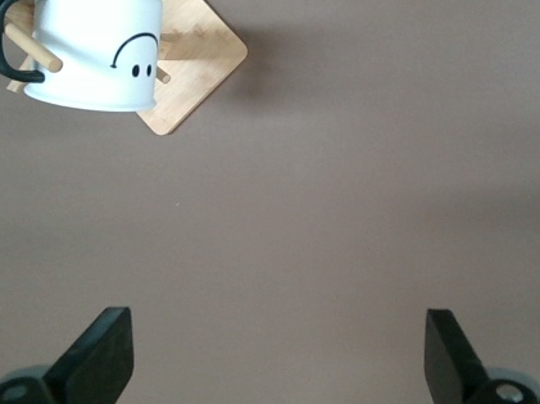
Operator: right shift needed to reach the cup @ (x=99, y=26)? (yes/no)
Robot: no
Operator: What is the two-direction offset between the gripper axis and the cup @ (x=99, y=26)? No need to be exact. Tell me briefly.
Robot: Go 0.13 m left and 0.13 m up.
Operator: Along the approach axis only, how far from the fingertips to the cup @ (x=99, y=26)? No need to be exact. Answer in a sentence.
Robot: The forward distance from the fingertips along the approach axis to the cup @ (x=99, y=26) is 0.19 m.
